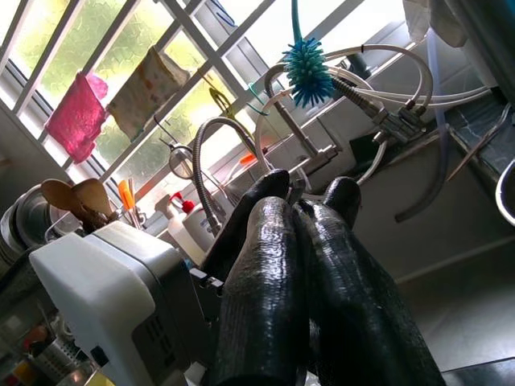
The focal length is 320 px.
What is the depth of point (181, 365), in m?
0.101
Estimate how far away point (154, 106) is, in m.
0.744
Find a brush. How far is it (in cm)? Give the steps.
Pixel: (308, 74)
Opposite edges: (286, 57), (320, 47)
Size in pixels = √((320 − 286)² + (57 − 47)²) = 35 px
Real size ≈ 4.7 cm
Distance from the camera = focal length × real size ÷ size in pixels = 320 × 4.7 ÷ 35 = 43.0 cm
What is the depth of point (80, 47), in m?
0.806
